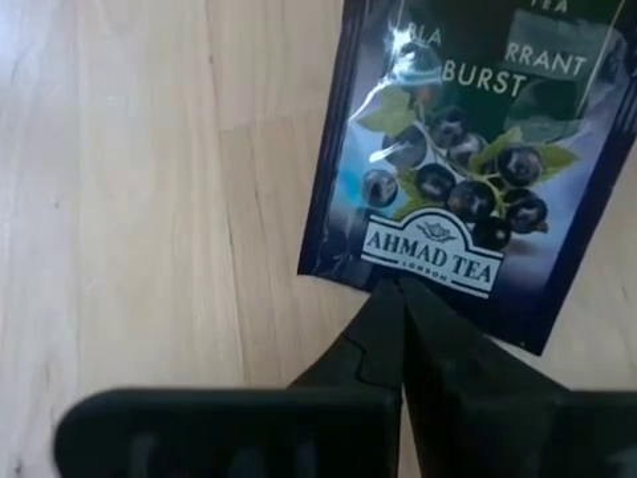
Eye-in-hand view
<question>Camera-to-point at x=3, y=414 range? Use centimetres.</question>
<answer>That's 11.9 cm.</answer>
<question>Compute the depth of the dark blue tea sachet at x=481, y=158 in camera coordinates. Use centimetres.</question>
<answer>8.7 cm.</answer>
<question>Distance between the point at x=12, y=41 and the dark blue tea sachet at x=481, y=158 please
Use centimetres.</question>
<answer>roughly 15.3 cm</answer>
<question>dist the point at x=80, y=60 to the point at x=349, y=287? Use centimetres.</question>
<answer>approx 11.2 cm</answer>
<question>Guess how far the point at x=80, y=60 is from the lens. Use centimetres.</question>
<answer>14.1 cm, roughly.</answer>
